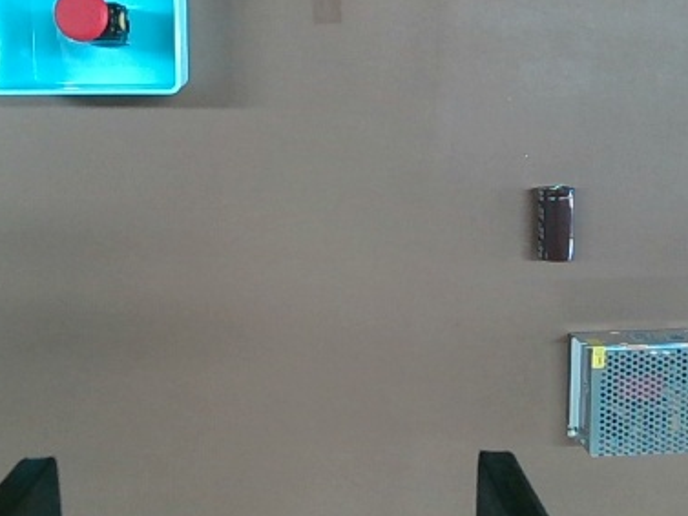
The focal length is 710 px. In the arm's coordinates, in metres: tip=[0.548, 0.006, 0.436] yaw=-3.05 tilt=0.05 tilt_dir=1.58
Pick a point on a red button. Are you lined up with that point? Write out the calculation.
Red button: pixel (83, 13)
Going straight down, the gripper lands at: (308, 204)
Offset right in the image ≈ -0.158 m
Offset up in the image ≈ 0.152 m
Image right, in the arm's axes = (cos(yaw), sin(yaw)) = (cos(-3.05), sin(-3.05)) = (-0.996, -0.091)
Image up, in the arm's axes = (-sin(yaw), cos(yaw)) = (0.091, -0.996)
Move = offset right · image right + offset up · image up = -0.158 · (-0.996, -0.091) + 0.152 · (0.091, -0.996) = (0.171, -0.137) m
Target = tip + move = (0.548, 0.006) + (0.171, -0.137) = (0.719, -0.131) m
Distance to move = √(0.171² + (-0.137)²) = 0.219 m
Lined up (within 0.02 m)? 0.219 ≥ 0.02, so no
